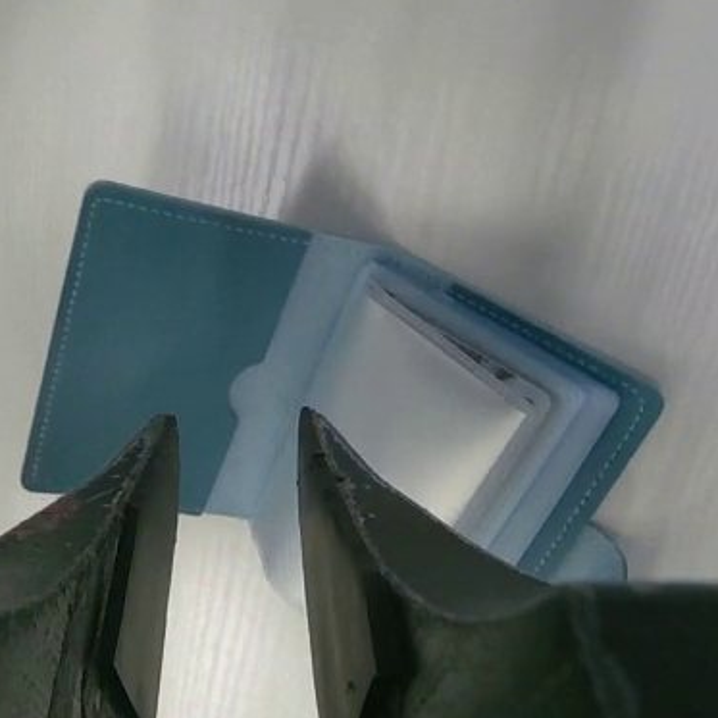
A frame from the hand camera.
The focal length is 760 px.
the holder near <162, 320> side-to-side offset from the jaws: left by 0.8 inches
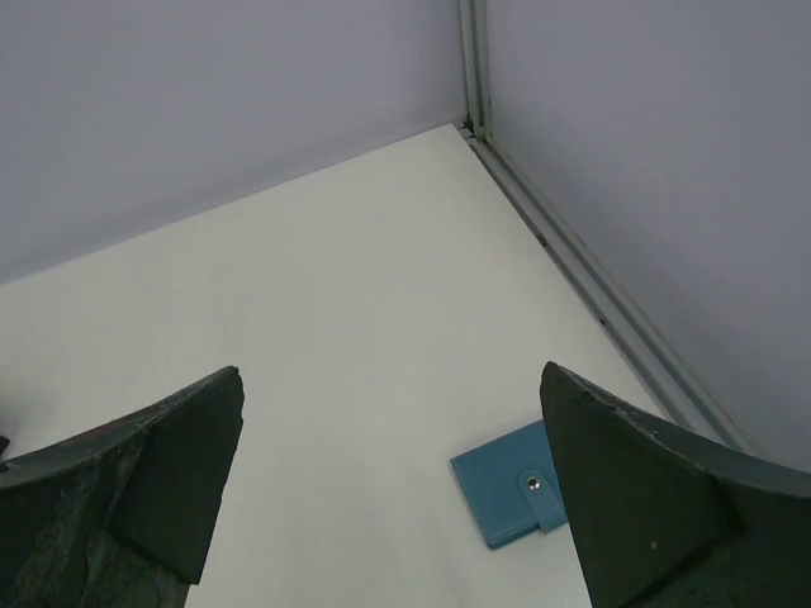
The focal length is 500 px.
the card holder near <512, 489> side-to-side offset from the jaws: right by 3.5 inches
